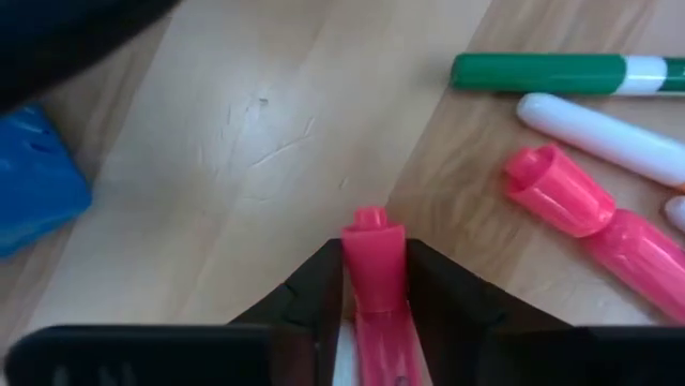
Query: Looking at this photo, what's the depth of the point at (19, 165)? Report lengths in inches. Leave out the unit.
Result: 3.3
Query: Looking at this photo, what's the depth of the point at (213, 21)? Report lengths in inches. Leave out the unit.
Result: 4.2
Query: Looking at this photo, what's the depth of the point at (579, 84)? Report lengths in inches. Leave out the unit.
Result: 3.9
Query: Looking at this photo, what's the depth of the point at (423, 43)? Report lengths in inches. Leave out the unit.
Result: 4.2
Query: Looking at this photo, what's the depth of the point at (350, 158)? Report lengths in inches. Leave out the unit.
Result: 4.3
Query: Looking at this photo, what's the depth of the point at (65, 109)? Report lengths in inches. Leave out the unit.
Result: 4.2
